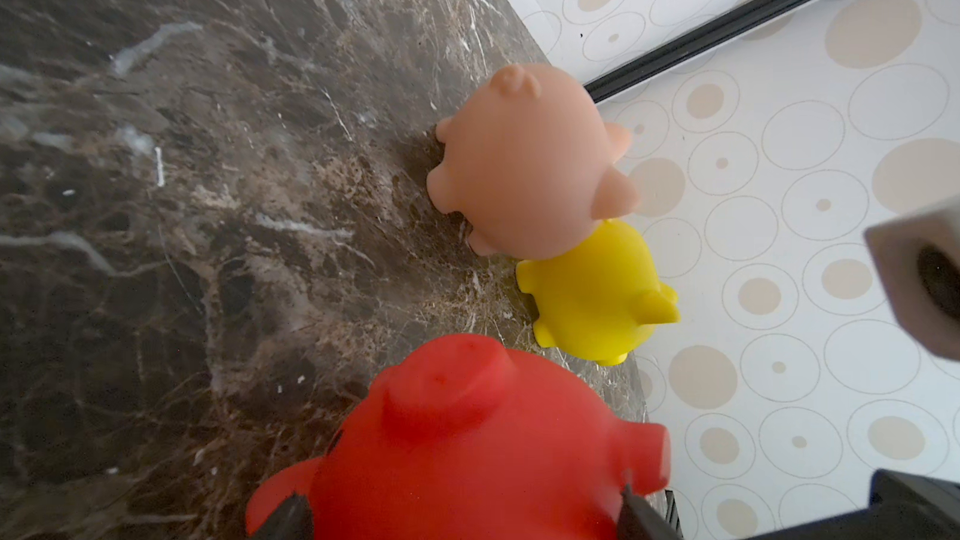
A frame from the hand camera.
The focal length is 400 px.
Prompt: Find: distance between gripper tips and the yellow piggy bank at column 600, row 295.
Response: ~238 millimeters

Prompt: How far do I need to slide sideways to line up with the peach-pink piggy bank at column 524, row 173?
Response: 36 millimeters to the right

Prompt: How far up or down in the gripper frame must the TCP shift to be aligned with the peach-pink piggy bank at column 524, row 173?
Response: 41 millimeters up

Prompt: What is the forward (approach-axis) distance from the jaw tips to the peach-pink piggy bank at column 524, row 173?
Response: ~165 millimeters

